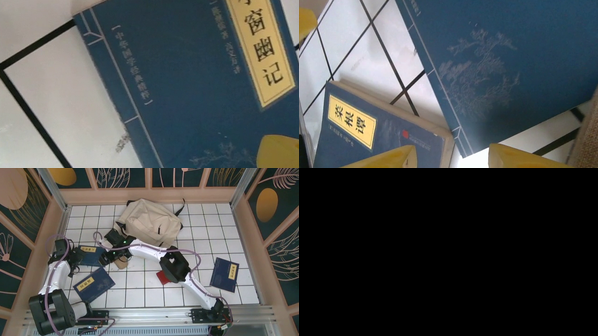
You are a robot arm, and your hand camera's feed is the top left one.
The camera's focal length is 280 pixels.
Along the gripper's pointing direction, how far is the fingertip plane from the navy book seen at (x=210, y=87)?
Still 7.4 cm.
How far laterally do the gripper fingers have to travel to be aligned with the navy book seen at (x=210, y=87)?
About 5.6 cm right, I think.
